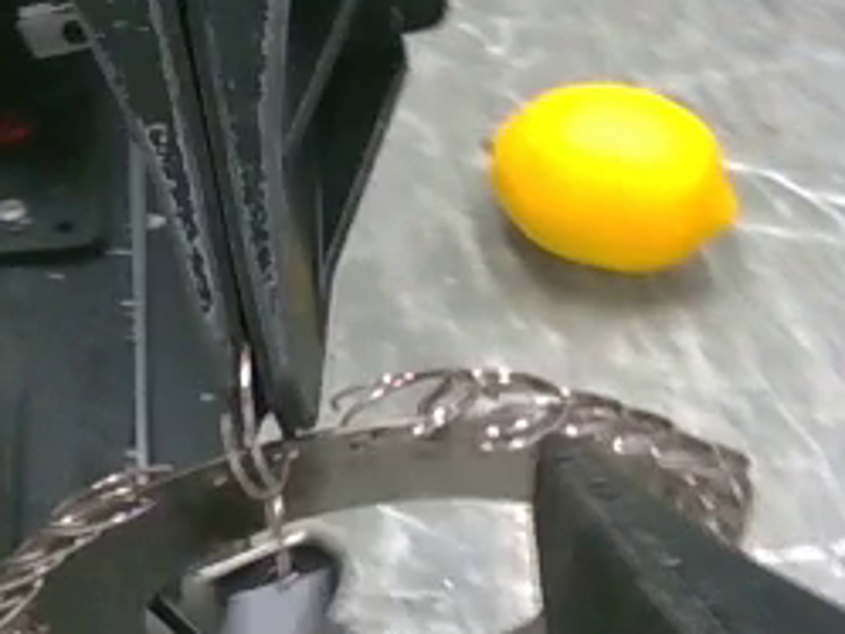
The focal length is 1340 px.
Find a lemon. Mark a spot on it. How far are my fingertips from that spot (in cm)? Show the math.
Where the fingertips would meet: pixel (259, 464), depth: about 14.9 cm
Lemon: pixel (609, 171), depth: about 46.9 cm
Ahead = object depth - fingertip depth = 46.9 - 14.9 = 32.0 cm
Right of the fingertips: about 11.1 cm
Down from the fingertips: about -6.3 cm
Distance = sqrt(ahead^2 + right^2 + down^2) = sqrt(32.0^2 + 11.1^2 + (-6.3)^2) = 34.5 cm
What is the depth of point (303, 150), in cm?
21.2
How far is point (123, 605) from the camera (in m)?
0.21
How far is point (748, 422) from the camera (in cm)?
47.0
